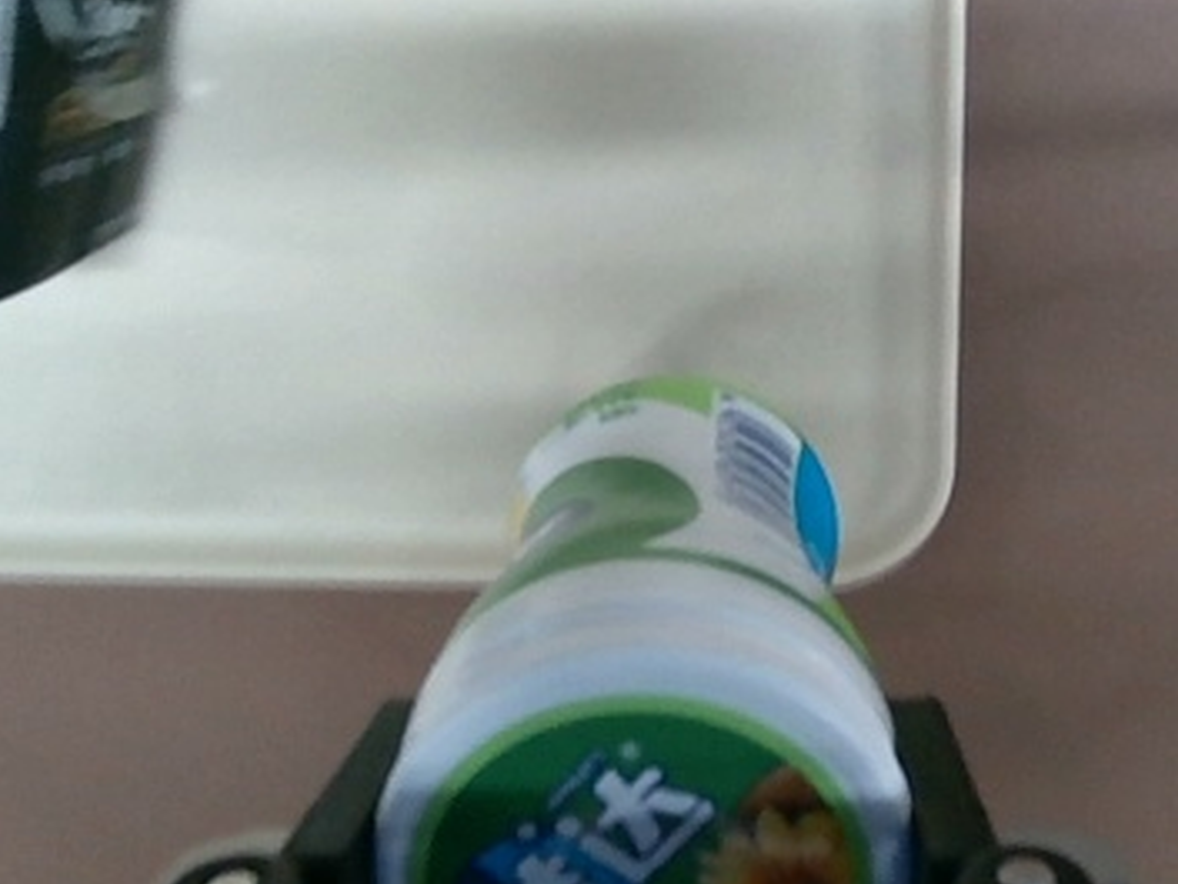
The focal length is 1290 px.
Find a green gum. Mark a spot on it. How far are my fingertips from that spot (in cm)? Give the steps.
Where the fingertips would meet: at (671, 747), depth ≈ 15.5 cm
Green gum: at (645, 822), depth ≈ 12.6 cm
Ahead = object depth - fingertip depth = 12.6 - 15.5 = -2.9 cm
Right of the fingertips ≈ -0.1 cm
Down from the fingertips ≈ -0.2 cm
Straight-line distance = sqrt(ahead^2 + right^2 + down^2) = sqrt((-2.9)^2 + (-0.1)^2 + (-0.2)^2) = 2.9 cm
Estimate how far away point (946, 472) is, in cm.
30.6
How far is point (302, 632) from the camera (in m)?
0.344
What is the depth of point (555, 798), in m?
0.125
